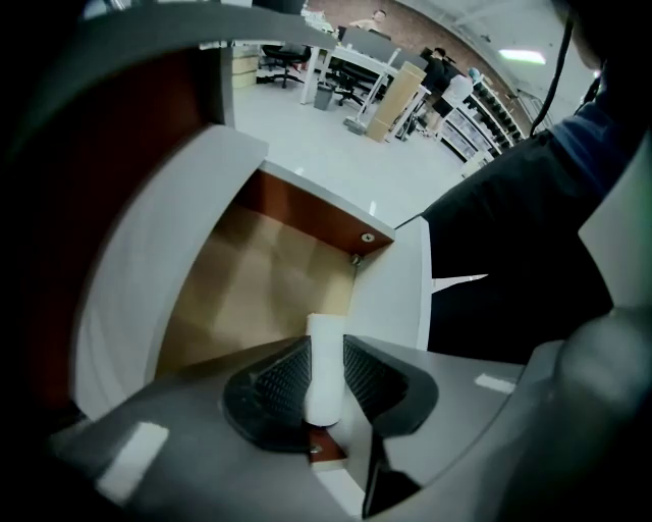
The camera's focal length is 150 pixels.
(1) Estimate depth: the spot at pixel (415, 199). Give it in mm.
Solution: 1240 mm
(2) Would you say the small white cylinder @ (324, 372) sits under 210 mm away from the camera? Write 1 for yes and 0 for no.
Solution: 1
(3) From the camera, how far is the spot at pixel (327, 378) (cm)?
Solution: 9.9 cm
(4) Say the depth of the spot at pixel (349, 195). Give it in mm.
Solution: 1036 mm
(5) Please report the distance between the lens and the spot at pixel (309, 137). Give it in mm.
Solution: 1163 mm
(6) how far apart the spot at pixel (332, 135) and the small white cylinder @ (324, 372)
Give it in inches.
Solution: 69.1 in
